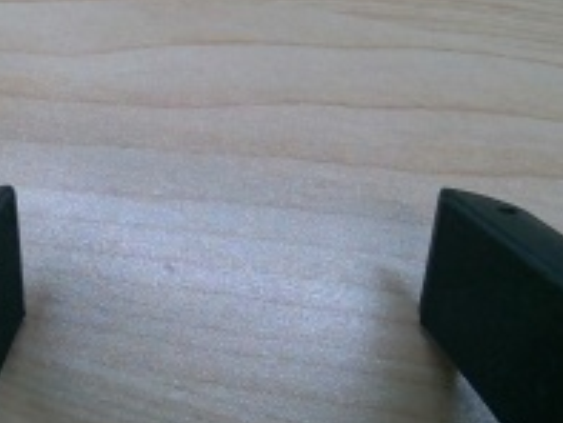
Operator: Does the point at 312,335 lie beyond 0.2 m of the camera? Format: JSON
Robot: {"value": false}
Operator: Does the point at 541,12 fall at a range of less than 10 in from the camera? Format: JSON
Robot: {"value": true}
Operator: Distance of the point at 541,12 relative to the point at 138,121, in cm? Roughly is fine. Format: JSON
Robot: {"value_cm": 9}
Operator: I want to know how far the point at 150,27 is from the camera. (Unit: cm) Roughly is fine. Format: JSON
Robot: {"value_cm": 13}
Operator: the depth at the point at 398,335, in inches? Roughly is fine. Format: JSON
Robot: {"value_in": 4}
